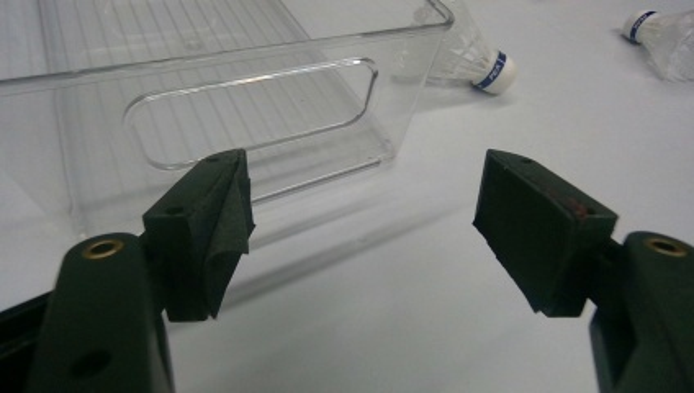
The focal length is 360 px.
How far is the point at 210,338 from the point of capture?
0.131 meters

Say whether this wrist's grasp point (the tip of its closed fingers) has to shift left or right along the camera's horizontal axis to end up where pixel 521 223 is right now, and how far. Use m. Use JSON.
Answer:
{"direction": "right", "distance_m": 0.039}

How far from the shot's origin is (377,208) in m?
0.178

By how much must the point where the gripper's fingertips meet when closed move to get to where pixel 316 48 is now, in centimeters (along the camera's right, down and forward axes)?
(-1.5, -4.3, 0.7)

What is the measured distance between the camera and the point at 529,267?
0.280ft

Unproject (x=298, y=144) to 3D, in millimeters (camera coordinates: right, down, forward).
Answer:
(-26, -28, 193)

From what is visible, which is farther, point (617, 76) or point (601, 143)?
point (617, 76)

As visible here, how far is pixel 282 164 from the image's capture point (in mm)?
184

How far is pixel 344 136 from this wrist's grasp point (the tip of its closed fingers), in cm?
9.9

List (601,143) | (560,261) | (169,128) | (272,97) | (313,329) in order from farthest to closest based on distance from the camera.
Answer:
(601,143) → (272,97) → (169,128) → (313,329) → (560,261)

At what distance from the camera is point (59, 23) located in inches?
8.56

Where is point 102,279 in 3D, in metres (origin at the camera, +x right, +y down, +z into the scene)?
(-0.044, 0.015, 0.063)

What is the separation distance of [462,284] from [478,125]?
4.51 inches

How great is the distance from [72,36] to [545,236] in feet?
0.885

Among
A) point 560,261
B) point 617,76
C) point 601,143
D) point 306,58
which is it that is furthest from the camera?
point 617,76

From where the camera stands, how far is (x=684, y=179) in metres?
0.230

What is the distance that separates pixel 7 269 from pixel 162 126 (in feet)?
0.287

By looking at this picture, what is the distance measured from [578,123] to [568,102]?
2.3 centimetres

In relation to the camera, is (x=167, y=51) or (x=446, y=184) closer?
(x=446, y=184)

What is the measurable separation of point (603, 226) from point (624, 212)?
17.0cm

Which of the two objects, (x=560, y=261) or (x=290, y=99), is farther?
(x=290, y=99)

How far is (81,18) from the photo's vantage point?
0.224 metres

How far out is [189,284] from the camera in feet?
0.250

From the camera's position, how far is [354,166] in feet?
0.625

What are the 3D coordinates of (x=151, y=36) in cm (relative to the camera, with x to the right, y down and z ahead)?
(-12.5, -10.2, 22.5)

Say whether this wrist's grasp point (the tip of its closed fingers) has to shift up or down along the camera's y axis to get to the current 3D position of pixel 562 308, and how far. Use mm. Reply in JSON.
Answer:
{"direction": "down", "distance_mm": 30}

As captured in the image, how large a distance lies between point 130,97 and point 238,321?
0.284ft
